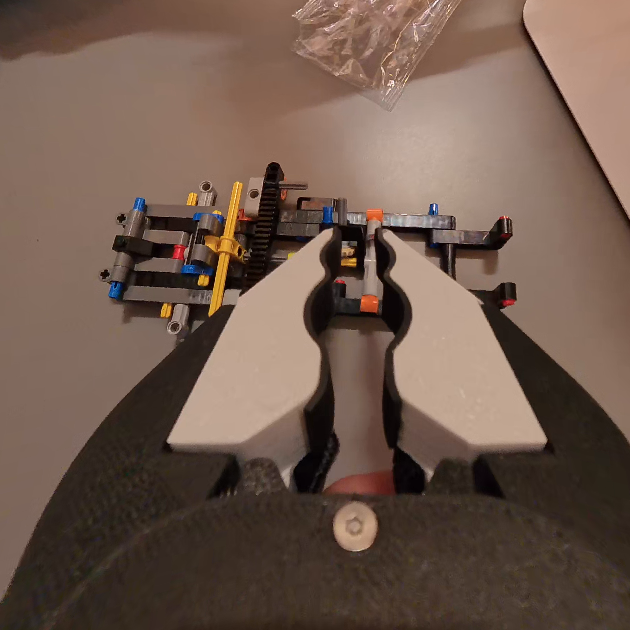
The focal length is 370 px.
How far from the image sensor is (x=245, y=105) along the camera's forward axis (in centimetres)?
22.5

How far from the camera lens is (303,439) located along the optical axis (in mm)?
75

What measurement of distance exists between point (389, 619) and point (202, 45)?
29.8 centimetres

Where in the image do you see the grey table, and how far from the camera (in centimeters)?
[59, 401], 21.9 centimeters

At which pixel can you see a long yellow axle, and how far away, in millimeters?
(220, 284), 186 millimeters

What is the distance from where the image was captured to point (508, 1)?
204 mm

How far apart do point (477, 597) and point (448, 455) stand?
0.077ft

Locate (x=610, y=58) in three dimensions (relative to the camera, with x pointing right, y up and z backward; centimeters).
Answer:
(17.8, 15.4, -18.5)

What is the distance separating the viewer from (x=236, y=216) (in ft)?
0.628

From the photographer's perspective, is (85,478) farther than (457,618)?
Yes

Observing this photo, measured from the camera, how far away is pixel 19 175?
24.4 cm

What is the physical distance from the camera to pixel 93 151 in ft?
0.780

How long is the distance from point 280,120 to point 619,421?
0.243m

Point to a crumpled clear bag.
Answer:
(382, 10)

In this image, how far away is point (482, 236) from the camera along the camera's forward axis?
0.182 meters

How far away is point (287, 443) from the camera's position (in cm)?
7.3

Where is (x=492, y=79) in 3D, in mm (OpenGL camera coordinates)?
(109, 145, -200)

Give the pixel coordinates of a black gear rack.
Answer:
[264,227]

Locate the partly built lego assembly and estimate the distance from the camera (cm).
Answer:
(165,256), 21.8 cm

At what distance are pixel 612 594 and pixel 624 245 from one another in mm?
198
